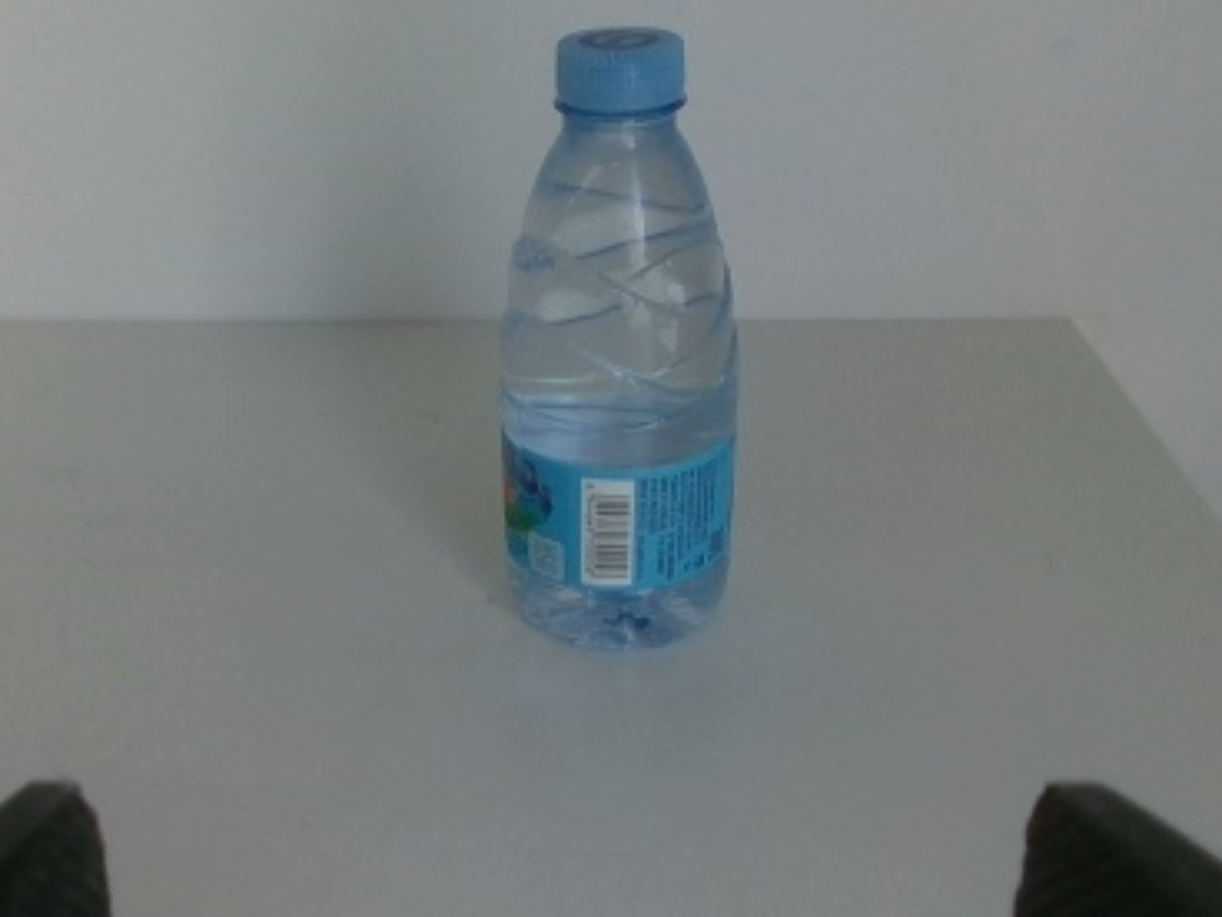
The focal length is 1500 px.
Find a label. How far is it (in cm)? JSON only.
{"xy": [609, 529], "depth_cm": 38.6}
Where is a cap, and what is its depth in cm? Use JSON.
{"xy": [615, 64], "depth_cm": 34.7}
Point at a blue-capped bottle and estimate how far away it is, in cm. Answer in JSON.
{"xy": [615, 317], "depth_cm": 36.4}
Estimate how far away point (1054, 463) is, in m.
0.512
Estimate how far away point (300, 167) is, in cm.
60.4
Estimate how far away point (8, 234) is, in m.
0.626
